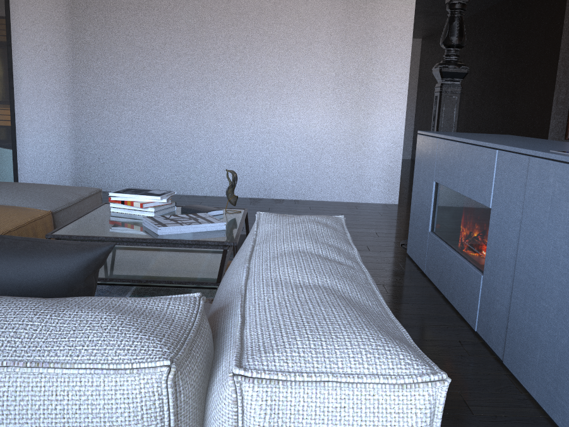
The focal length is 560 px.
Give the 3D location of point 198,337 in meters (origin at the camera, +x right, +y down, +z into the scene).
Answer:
(-0.12, 0.17, 0.79)

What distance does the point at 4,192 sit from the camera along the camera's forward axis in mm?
3226

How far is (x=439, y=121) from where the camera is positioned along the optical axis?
12.5ft

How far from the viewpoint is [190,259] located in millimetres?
2750

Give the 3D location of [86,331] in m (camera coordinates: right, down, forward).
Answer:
(-0.25, 0.15, 0.72)

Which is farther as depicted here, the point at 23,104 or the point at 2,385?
the point at 23,104

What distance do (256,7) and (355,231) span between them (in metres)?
2.55

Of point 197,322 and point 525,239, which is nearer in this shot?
point 197,322

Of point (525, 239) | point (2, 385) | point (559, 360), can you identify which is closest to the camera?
point (2, 385)

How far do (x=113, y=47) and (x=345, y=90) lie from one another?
2.33 meters

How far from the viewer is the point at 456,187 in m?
2.81

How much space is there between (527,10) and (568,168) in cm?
553

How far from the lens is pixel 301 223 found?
1426mm

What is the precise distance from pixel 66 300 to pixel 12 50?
5.57m

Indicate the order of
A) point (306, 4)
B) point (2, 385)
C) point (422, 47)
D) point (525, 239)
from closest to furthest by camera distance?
1. point (2, 385)
2. point (525, 239)
3. point (306, 4)
4. point (422, 47)

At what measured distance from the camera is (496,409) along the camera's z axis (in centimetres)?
184

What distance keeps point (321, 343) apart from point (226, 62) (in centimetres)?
523

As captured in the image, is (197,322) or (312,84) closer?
(197,322)

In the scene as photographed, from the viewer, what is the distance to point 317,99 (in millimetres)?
5694

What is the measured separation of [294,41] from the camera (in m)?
5.59

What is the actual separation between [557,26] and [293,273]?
582 cm

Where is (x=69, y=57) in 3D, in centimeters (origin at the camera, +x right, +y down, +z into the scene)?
(-212, -154, 560)

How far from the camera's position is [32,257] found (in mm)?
971
